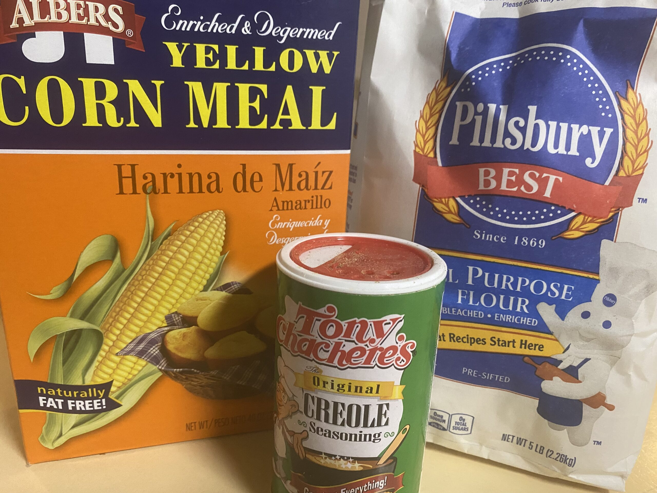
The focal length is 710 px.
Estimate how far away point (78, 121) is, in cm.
29.6
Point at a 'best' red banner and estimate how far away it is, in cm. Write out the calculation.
Pixel: (523, 184)
Opposite edges: (413, 174), (632, 196)
Size in pixels = √((632 - 413)² + (196 - 174)²) = 220 px
True size ≈ 10.0 cm
Depth = focal length × true size / size in pixels = 710 × 10.0 / 220 = 32.3 cm
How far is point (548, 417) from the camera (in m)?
0.34
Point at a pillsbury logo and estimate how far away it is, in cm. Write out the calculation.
Pixel: (531, 142)
Opposite edges: (415, 142), (648, 146)
Size in pixels = √((648 - 415)² + (146 - 142)²) = 233 px
True size ≈ 10.5 cm
Depth = focal length × true size / size in pixels = 710 × 10.5 / 233 = 32.0 cm
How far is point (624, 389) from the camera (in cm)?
32.6
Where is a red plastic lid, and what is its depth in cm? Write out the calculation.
Pixel: (360, 257)
Opposite edges: (290, 252), (433, 263)
Size in pixels = √((433 - 290)² + (263 - 252)²) = 143 px
True size ≈ 6.2 cm
Depth = focal length × true size / size in pixels = 710 × 6.2 / 143 = 30.8 cm
